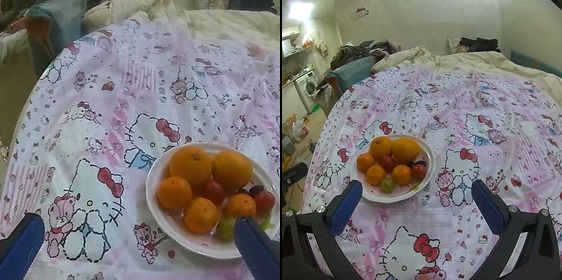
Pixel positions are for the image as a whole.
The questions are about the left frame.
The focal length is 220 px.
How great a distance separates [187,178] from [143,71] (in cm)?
32.6

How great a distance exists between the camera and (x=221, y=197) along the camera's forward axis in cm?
27.8

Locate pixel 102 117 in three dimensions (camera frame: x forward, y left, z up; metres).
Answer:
(0.396, 0.067, 0.040)

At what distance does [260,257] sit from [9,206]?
0.33 meters

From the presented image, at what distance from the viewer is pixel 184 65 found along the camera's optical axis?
0.53m

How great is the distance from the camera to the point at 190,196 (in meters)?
0.27

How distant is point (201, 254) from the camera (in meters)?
0.21

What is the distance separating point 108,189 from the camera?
27.7 centimetres

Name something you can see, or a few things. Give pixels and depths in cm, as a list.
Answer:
- rumpled cream duvet (246, 20): 110.3 cm
- pink cartoon-print sheet (137, 93): 46.6 cm
- white plate (276, 220): 24.5 cm
- green grape (225, 230): 24.7 cm

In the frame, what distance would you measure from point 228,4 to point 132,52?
1143 millimetres

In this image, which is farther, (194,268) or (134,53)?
(134,53)

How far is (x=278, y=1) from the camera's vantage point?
1249 millimetres

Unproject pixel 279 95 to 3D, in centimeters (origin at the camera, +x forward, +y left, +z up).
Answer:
(49.0, -35.9, 12.0)

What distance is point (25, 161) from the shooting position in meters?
0.34

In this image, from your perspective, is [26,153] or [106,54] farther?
[106,54]

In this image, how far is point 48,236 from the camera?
0.23 meters

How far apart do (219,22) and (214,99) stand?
0.89 metres

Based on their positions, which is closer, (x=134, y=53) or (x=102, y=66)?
(x=102, y=66)
